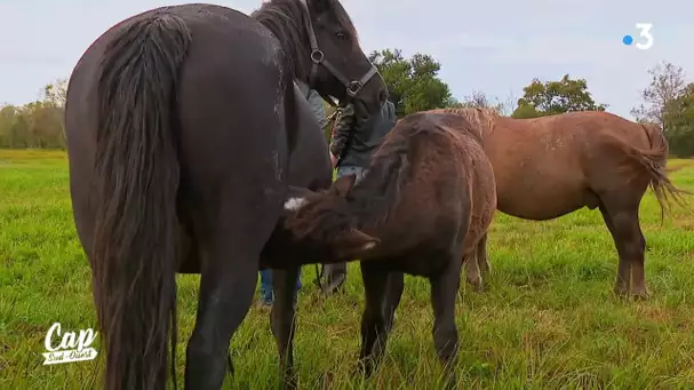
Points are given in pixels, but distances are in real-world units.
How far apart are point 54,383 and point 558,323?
330 centimetres

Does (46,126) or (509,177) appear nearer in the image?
(509,177)

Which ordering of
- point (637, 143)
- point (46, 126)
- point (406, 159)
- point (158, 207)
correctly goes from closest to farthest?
point (158, 207)
point (406, 159)
point (637, 143)
point (46, 126)

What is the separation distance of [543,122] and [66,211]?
789 cm

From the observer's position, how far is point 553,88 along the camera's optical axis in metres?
38.8

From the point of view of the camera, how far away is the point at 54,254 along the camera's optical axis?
6402 millimetres

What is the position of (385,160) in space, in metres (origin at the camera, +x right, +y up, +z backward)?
(0.18, 0.16, -2.76)

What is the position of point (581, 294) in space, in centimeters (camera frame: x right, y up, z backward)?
(200, -85, -517)

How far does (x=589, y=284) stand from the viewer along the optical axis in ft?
18.5

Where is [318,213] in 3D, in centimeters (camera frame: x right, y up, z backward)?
(-11, -7, -230)

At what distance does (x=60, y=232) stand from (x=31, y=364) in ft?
17.0

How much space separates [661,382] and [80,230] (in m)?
2.75

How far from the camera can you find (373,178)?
2.64 meters

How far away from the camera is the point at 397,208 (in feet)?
8.82

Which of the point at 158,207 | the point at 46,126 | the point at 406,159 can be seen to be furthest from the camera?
the point at 46,126

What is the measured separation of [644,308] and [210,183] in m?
4.04

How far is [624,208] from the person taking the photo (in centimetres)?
548

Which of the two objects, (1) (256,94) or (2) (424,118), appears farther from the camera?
(2) (424,118)

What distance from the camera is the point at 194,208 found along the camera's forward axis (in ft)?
6.28

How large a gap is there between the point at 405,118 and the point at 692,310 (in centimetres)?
301

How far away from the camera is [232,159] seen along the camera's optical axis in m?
1.90

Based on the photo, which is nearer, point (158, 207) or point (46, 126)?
point (158, 207)

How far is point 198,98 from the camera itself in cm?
189
